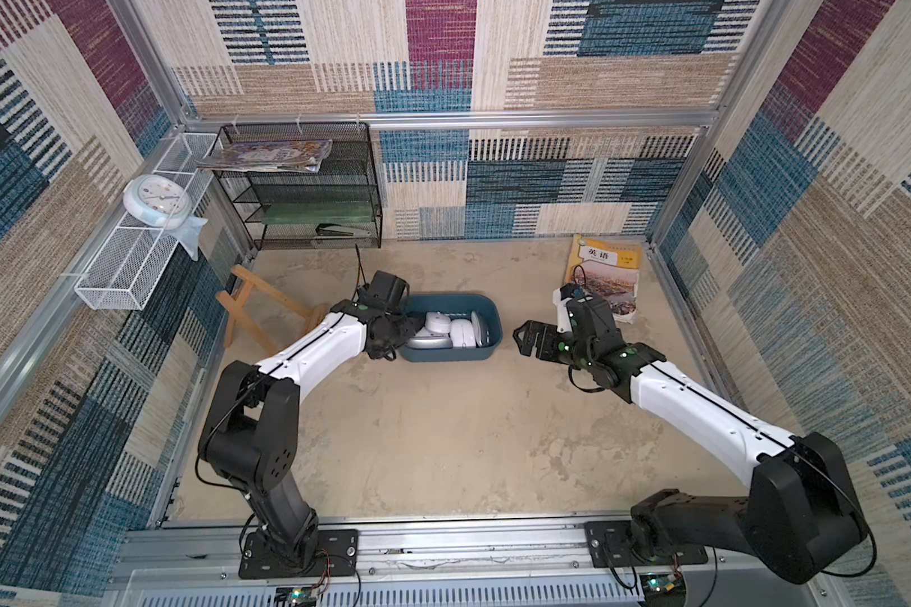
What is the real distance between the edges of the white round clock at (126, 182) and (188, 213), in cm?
10.3
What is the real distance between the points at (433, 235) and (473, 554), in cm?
79.8
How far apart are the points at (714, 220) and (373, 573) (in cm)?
103.8
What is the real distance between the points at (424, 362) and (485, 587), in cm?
42.6
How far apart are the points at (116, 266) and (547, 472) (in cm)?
86.7
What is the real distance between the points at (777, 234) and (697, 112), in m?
0.327
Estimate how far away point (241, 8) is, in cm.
78.6
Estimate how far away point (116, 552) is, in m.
0.746
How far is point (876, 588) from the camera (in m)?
0.664
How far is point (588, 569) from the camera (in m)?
0.743
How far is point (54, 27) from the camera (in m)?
0.639
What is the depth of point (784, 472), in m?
0.418
